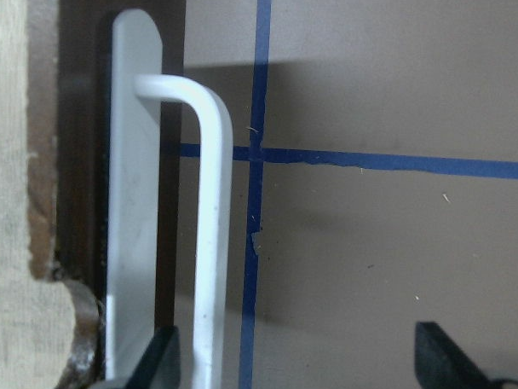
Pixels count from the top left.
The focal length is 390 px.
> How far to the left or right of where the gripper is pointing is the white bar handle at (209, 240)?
3.0 centimetres left.
